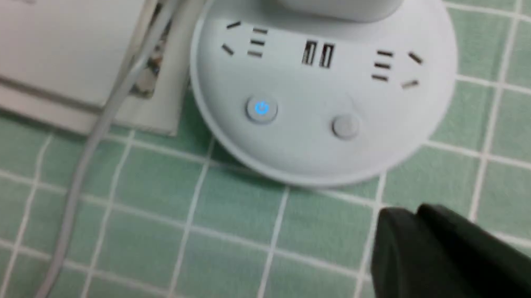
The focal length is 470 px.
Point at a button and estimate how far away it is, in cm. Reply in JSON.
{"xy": [261, 105], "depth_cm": 23.7}
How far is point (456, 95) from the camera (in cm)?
25.9
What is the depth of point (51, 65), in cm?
24.7
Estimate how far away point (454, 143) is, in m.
0.26
